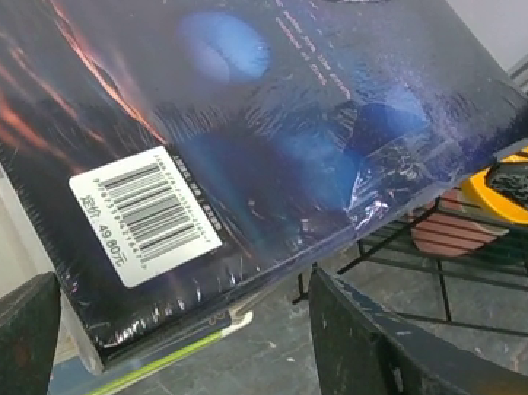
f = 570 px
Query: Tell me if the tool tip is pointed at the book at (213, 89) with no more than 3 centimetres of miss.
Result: Yes.
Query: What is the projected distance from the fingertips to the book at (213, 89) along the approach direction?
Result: 7.0 centimetres in the pointing direction.
